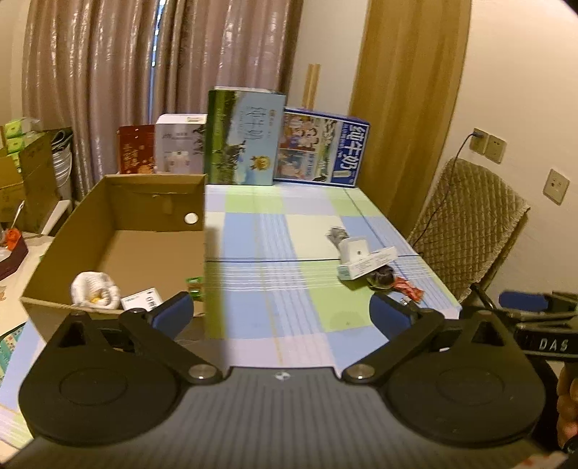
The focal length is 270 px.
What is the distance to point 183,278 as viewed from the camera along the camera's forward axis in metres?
0.433

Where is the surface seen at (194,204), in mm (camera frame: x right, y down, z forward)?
(-174, -48, 515)

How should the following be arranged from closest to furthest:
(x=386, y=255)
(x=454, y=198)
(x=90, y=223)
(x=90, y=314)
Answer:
(x=90, y=314)
(x=90, y=223)
(x=386, y=255)
(x=454, y=198)

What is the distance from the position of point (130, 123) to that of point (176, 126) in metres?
1.056

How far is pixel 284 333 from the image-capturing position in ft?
1.233

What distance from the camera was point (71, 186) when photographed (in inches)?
52.40

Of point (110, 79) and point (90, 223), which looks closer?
point (90, 223)

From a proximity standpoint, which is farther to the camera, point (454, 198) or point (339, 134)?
point (454, 198)

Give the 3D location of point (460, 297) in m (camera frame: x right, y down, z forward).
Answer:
(0.663, 0.256, 0.821)

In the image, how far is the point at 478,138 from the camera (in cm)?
81.3

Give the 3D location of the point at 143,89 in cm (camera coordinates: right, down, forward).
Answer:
(-81.1, -81.2, 127.2)

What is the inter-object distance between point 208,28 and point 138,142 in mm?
1078

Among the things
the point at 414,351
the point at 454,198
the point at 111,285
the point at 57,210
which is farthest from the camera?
the point at 57,210

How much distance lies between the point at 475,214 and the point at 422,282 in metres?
0.521

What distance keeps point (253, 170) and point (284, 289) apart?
415 mm

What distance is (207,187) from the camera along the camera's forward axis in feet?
2.408

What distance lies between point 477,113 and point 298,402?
3.896 feet

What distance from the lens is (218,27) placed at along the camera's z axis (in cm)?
119.4

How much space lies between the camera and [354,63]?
30.43 inches

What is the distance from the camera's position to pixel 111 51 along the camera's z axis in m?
1.082

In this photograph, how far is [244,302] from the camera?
41.8cm

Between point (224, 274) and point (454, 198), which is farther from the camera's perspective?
point (454, 198)

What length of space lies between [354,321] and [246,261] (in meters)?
0.224
